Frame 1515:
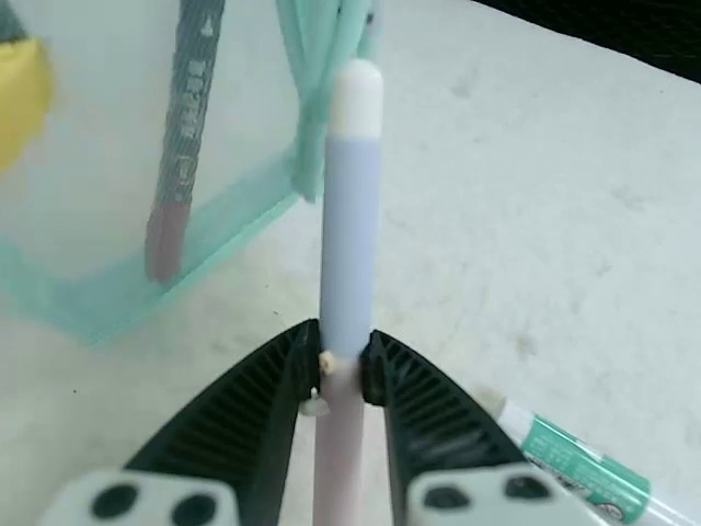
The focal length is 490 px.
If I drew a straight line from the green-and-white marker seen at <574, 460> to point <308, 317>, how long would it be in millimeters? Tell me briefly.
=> About 127 millimetres, straight-line.
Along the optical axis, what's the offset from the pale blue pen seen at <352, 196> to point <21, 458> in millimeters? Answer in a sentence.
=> The gap is 88 millimetres.
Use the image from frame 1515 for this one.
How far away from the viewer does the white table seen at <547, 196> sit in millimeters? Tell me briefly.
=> Around 294 millimetres.
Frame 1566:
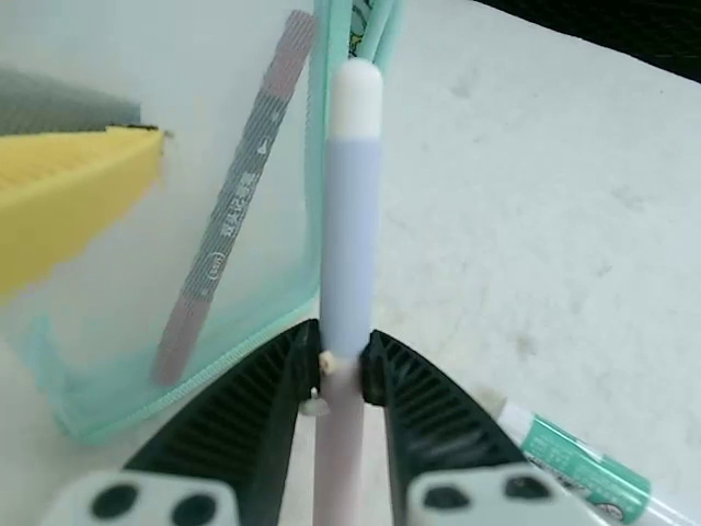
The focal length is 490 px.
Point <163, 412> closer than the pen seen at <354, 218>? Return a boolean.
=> false
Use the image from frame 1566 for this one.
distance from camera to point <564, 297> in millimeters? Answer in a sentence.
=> Point <564, 297> sits about 255 millimetres away.
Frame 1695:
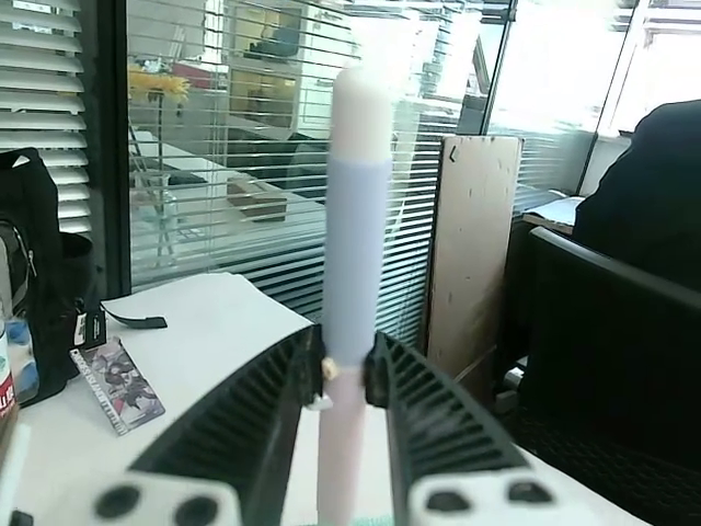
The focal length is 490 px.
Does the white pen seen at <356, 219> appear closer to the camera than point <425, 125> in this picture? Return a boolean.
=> true
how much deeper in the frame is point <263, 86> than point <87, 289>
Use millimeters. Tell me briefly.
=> By about 366 millimetres.
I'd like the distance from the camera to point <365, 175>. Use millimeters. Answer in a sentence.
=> Point <365, 175> sits about 104 millimetres away.
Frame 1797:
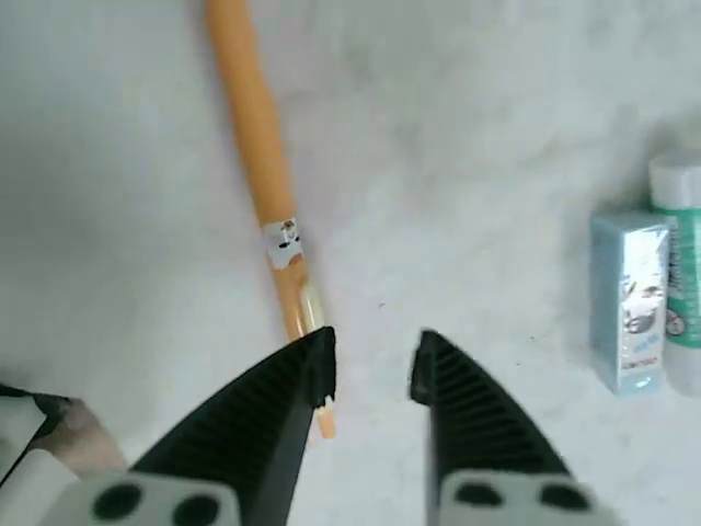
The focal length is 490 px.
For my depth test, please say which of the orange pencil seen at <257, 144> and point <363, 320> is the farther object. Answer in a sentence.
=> I think point <363, 320>.
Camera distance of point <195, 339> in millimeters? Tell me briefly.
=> About 154 millimetres from the camera.
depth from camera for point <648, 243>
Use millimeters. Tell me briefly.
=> Somewhere near 146 millimetres.
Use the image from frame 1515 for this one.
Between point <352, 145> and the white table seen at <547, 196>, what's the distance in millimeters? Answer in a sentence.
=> It comes to 223 millimetres.
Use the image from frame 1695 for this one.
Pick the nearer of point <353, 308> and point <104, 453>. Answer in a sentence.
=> It's point <353, 308>.
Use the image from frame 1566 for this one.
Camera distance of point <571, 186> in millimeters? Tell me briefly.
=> Roughly 300 millimetres.
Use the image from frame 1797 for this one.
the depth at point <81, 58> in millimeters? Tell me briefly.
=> 126 millimetres.
